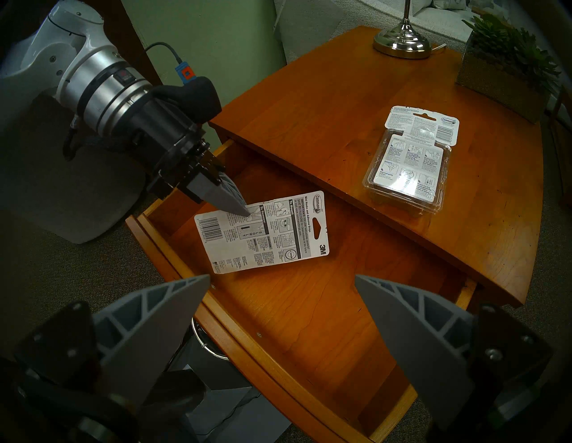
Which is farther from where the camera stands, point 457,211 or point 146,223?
point 146,223

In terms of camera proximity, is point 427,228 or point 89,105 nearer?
point 89,105

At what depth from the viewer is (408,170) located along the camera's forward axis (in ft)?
0.805

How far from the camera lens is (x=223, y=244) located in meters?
0.296

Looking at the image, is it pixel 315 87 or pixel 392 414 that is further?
pixel 315 87

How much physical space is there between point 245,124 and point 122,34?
1.510 ft

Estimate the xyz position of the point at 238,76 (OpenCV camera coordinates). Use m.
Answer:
(-0.170, -0.564, 0.802)

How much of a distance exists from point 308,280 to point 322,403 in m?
0.165

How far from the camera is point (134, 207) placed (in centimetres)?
115.9

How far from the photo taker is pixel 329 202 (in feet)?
1.294

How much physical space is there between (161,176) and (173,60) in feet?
2.130

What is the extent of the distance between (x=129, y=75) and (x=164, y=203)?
0.724 feet

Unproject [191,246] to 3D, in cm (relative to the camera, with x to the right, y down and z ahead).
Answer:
(-16.5, 4.9, 38.9)

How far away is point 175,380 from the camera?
459mm

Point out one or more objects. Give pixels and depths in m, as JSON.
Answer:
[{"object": "card", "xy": [263, 235], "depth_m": 0.293}, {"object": "bare drawer floor", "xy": [309, 309], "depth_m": 0.309}]

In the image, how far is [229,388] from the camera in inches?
21.04

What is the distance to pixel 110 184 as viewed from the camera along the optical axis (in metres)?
0.959

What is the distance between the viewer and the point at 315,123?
35.5 cm
